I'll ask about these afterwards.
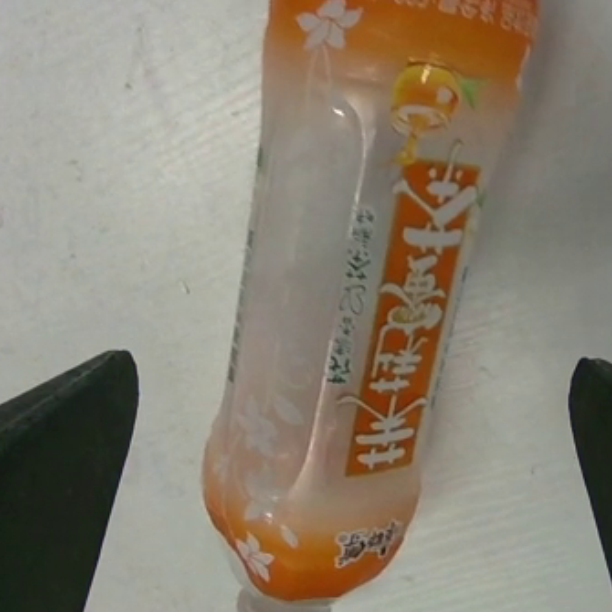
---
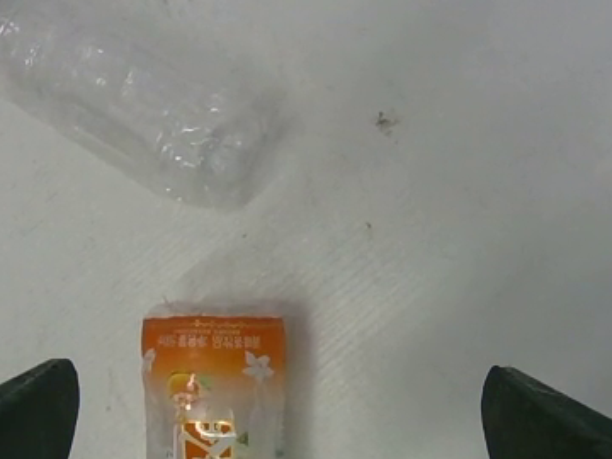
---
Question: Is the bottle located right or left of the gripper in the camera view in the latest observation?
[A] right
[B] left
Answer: B

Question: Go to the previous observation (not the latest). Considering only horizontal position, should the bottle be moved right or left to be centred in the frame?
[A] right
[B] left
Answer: B

